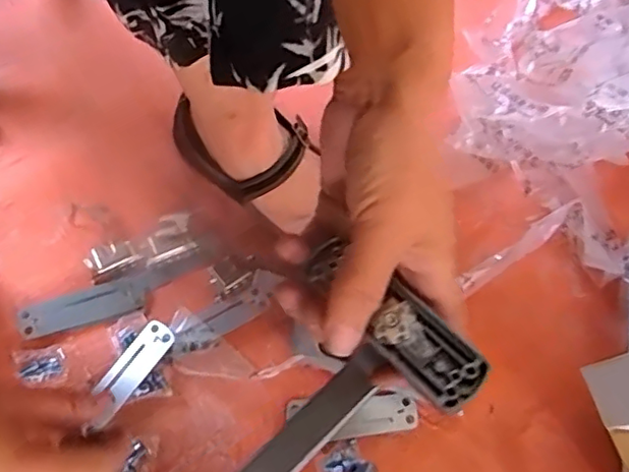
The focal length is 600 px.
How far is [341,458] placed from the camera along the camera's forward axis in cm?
43.5

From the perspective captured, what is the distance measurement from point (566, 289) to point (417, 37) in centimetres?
31.7

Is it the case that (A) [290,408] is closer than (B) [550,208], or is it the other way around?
(A) [290,408]

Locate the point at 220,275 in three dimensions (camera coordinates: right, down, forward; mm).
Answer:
(-77, 32, 489)

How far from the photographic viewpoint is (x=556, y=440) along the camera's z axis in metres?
0.445

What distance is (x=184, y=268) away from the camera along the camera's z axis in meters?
0.493

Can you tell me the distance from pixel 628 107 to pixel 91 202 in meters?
0.442

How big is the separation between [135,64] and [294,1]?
1.544 feet

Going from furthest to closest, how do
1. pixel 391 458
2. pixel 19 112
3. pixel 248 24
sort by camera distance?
pixel 19 112
pixel 391 458
pixel 248 24

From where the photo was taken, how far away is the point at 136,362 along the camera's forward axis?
45.3cm

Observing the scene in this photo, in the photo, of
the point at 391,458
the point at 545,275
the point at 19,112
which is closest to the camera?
the point at 391,458

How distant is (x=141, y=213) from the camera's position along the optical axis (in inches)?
20.03

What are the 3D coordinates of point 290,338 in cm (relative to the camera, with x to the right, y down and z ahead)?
(-1.9, 8.0, 46.9)

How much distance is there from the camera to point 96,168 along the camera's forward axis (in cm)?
53.3

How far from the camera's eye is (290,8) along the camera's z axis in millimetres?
194

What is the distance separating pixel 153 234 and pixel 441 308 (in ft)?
0.981

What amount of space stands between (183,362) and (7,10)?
1.444 feet

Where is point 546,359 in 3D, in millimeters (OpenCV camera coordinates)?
(181, 96, 465)

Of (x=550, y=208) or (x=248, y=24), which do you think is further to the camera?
(x=550, y=208)

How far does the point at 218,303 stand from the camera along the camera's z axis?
19.04 inches

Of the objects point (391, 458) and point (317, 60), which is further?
point (391, 458)

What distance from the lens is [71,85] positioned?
59.7 cm

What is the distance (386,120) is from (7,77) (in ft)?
1.605
